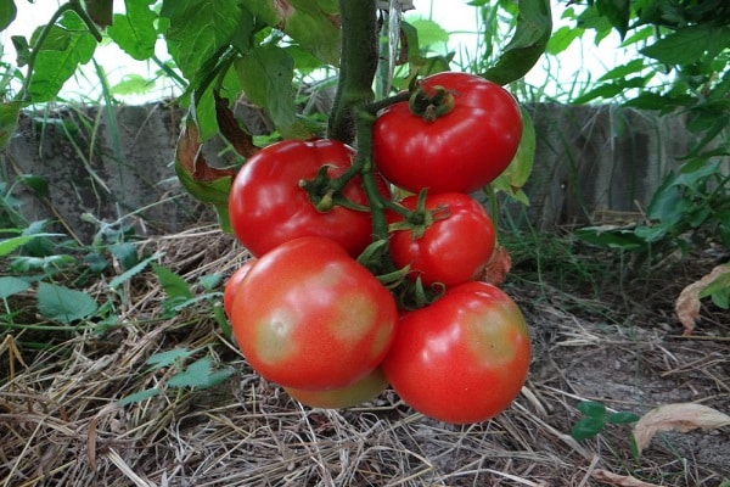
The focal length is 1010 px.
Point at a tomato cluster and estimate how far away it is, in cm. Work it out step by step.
Pixel: (421, 251)
Endpoints: (341, 407), (433, 76)
Span in the image = √((433 - 341)² + (407 - 76)²) = 344 px
Physical span ≈ 17.3 cm
Distance = focal length · physical span / span in the image = 1010 · 17.3 / 344 = 50.8 cm
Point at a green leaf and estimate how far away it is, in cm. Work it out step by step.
Pixel: (520, 162)
Endpoints: (511, 196), (528, 112)
Span in the image = √((528 - 511)² + (196 - 112)²) = 86 px
Physical span ≈ 5.4 cm
Distance = focal length · physical span / span in the image = 1010 · 5.4 / 86 = 63.4 cm
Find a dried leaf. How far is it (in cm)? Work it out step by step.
Pixel: (692, 300)
Endpoints: (683, 334), (718, 266)
Span in the image = √((718 - 683)² + (334 - 266)²) = 76 px
Physical span ≈ 5.7 cm
Distance = focal length · physical span / span in the image = 1010 · 5.7 / 76 = 75.8 cm
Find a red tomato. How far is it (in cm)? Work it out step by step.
Pixel: (313, 317)
Endpoints: (236, 292), (391, 340)
Span in the image = √((391 - 236)² + (340 - 292)²) = 162 px
Physical span ≈ 7.7 cm
Distance = focal length · physical span / span in the image = 1010 · 7.7 / 162 = 48.0 cm
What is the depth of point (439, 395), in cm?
50.7
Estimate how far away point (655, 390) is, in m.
1.016
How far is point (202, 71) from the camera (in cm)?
56.6
